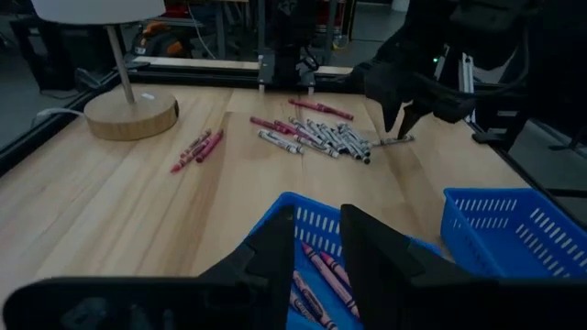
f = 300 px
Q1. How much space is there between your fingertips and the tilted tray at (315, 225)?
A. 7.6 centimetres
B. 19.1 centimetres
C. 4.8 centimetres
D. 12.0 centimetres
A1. B.

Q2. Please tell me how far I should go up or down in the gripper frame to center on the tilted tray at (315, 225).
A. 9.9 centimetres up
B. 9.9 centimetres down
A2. B.

